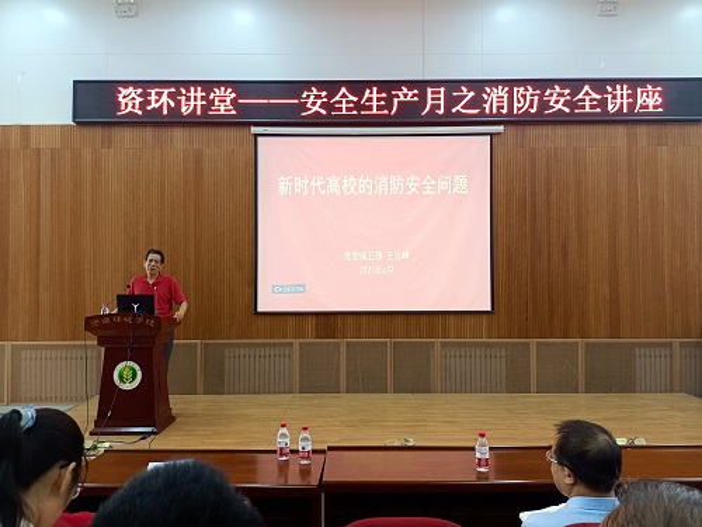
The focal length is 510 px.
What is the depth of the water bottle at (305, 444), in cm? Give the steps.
Opposite edges: (305, 425), (305, 464)
Real span: about 20.5 cm
Span in the image = 464 - 425 = 39 px
Depth = focal length * real span / span in the image = 510 * 20.5 / 39 = 268.1 cm
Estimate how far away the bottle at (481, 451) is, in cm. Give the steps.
Opposite edges: (482, 431), (481, 472)
Real span: about 20.1 cm
Span in the image = sqrt((482 - 481)^2 + (472 - 431)^2) = 41 px
Depth = focal length * real span / span in the image = 510 * 20.1 / 41 = 250.0 cm
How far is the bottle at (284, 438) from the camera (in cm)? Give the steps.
Opposite edges: (283, 421), (283, 460)
Real span: about 20.6 cm
Span in the image = 460 - 421 = 39 px
Depth = focal length * real span / span in the image = 510 * 20.6 / 39 = 269.4 cm
